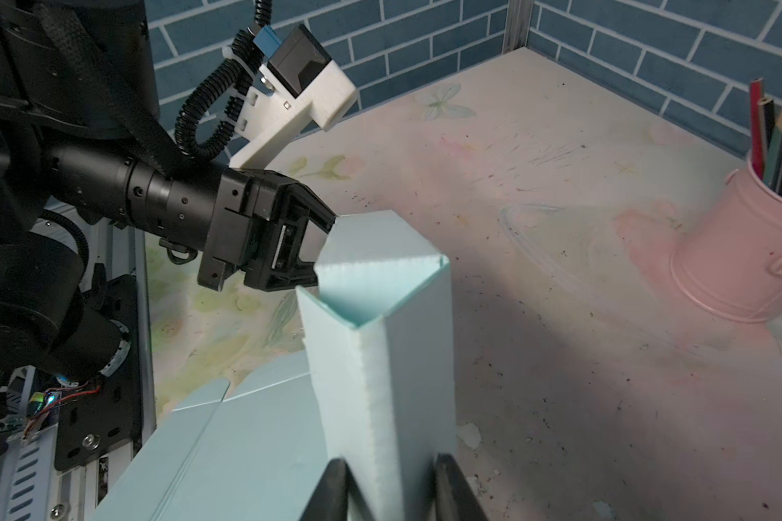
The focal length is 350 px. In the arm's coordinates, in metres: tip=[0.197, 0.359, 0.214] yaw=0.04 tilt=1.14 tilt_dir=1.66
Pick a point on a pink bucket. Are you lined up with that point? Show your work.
Pink bucket: pixel (763, 248)
Where the gripper would land if lowered straight down: (382, 474)
Offset right in the picture ≈ 0.279 m
Offset up in the picture ≈ 0.157 m
Picture right, in the arm's axes = (cos(yaw), sin(yaw)) = (cos(0.04), sin(0.04)) = (0.999, 0.040)
Picture up, in the arm's axes = (-sin(yaw), cos(yaw)) = (-0.040, 0.999)
Move = offset right · picture right + offset up · picture up = 0.279 · (0.999, 0.040) + 0.157 · (-0.040, 0.999) = (0.272, 0.168) m
New position = tip + move = (0.197, 0.359) + (0.272, 0.168) = (0.469, 0.527) m
Distance to move = √(0.272² + 0.168²) = 0.320 m
Lined up (within 0.02 m)? 0.320 ≥ 0.02, so no
